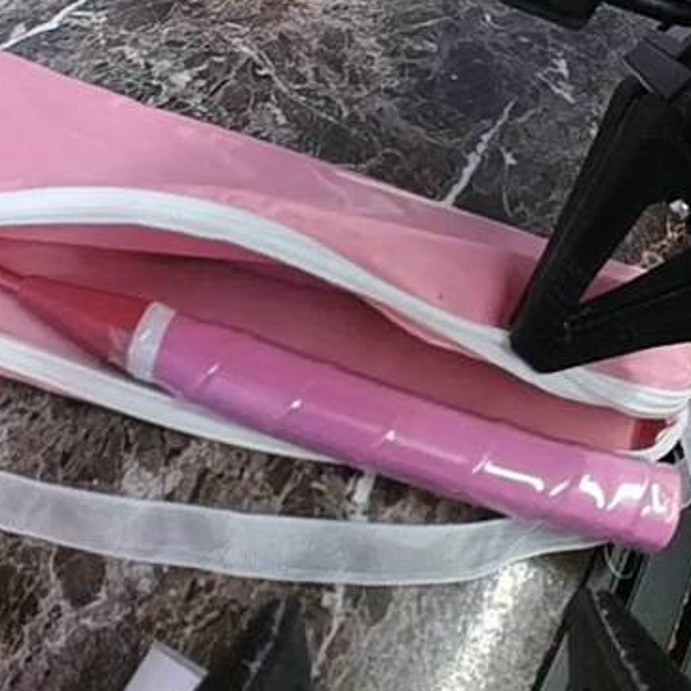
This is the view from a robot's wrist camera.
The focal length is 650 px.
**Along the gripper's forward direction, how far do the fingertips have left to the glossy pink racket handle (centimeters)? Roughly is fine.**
~8 centimeters

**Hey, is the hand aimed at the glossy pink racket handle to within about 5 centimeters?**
Yes

